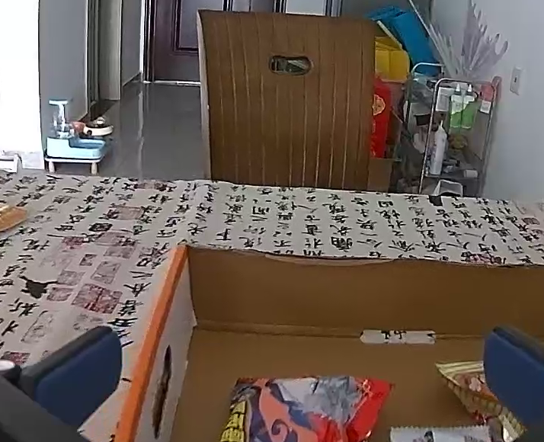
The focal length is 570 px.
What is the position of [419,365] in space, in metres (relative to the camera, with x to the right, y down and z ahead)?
(0.103, 0.103, 0.386)

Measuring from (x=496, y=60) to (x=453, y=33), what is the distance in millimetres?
553

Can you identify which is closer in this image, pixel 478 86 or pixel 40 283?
pixel 40 283

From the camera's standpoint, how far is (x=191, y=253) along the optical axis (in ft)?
1.266

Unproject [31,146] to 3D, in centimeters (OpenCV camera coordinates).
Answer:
(-120.2, -35.7, 265.2)

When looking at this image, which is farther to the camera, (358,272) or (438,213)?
(438,213)

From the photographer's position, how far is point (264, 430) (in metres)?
0.282

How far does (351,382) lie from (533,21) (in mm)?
1736

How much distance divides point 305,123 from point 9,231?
0.769 m

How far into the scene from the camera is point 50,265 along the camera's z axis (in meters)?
0.477

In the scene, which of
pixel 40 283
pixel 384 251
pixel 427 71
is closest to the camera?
pixel 40 283

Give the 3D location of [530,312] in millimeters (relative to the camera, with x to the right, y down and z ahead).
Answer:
(199, 73, 406)

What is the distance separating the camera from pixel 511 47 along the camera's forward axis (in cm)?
184.0

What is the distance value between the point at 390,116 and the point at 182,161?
4.239 ft

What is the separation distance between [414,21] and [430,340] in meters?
2.375

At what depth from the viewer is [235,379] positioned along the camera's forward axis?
14.38 inches

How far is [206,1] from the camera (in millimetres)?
4380

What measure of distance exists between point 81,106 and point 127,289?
3.073 meters

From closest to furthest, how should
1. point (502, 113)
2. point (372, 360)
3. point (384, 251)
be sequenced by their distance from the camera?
point (372, 360)
point (384, 251)
point (502, 113)

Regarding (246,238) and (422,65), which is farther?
(422,65)

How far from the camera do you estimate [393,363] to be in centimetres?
38.7

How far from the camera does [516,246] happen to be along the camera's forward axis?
0.573 m

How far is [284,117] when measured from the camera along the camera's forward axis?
3.851 ft
